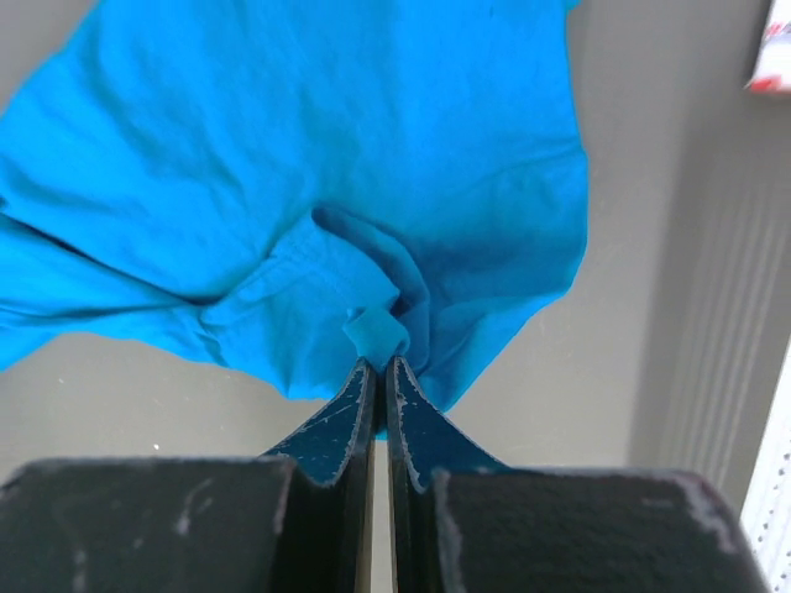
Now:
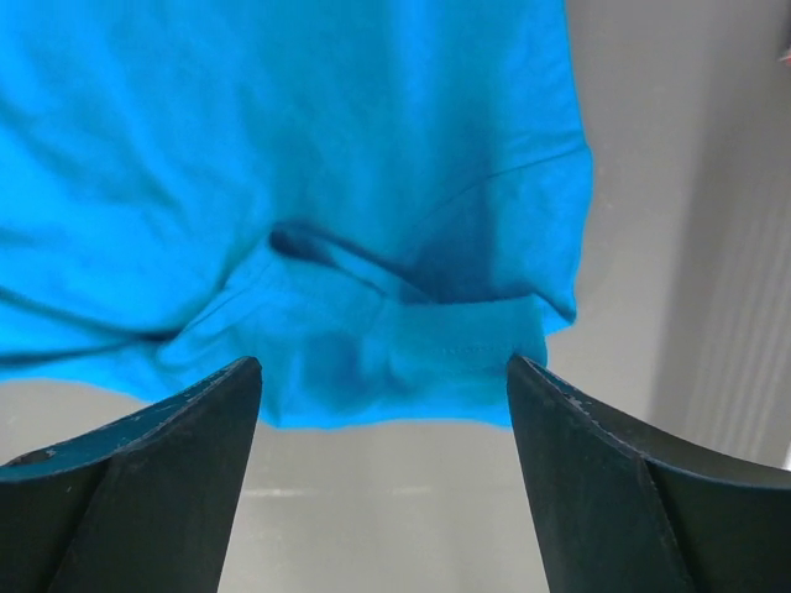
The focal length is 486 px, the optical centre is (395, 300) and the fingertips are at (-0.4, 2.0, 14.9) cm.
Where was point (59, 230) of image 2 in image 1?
[136, 202]
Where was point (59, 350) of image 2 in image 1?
[121, 306]
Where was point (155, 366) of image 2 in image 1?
[199, 326]
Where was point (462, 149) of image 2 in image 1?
[478, 149]
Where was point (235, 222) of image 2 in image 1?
[285, 200]
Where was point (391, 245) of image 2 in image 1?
[414, 226]
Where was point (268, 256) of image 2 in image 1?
[310, 226]
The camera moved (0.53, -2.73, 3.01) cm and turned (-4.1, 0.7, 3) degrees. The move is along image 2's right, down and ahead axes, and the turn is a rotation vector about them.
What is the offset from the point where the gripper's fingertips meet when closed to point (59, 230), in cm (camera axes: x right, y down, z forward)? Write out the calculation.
Same point in image 1: (136, 202)
Lens distortion: small
Corrected for the turn = (136, 202) rotated by (4.1, -0.7, -3) degrees = (118, 179)
Disparity in x = 118 - 59 = 59 px
Pixels from centre = 118 - 395 = -277 px
Depth = (focal length * move right - pixels from centre * move ahead) / disparity = (486 * 0.53 - (-277) * 3.01) / 59 = (257.58 - (-833.77)) / 59 = 1091.35 / 59 = 18.5 cm
Right of the camera: about -13.0 cm
Down from the camera: about -2.7 cm
From the fingertips = (right, down, depth) - fingertips = (-13.0, -2.7, 18.5) - (-0.4, 2.0, 14.9) = (-12.6, -4.7, 3.6) cm
If I closed now, would that point be between the fingertips? no
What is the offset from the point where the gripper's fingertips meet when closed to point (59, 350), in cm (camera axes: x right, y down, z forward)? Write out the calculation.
Same point in image 1: (121, 306)
Lens distortion: small
Corrected for the turn = (121, 306) rotated by (4.1, -0.7, -3) degrees = (113, 286)
Disparity in y = 286 - 350 = -64 px
Pixels from centre = 286 - 300 = -14 px
Depth = (focal length * move down - pixels from centre * move ahead) / disparity = (486 * (-2.73) - (-14) * 3.01) / (-64) = (-1326.78 - (-42.14)) / (-64) = -1284.64 / (-64) = 20.1 cm
Right of the camera = (x - centre x) * depth / focal length = (59 - 395) * 20.1 / 486 = -13.9 cm
Down from the camera = (y - centre y) * depth / focal length = (350 - 300) * 20.1 / 486 = 2.1 cm
From the fingertips = (right, down, depth) - fingertips = (-13.9, 2.1, 20.1) - (-0.4, 2.0, 14.9) = (-13.5, 0.1, 5.2) cm
If I closed now, would that point be between the fingertips? no
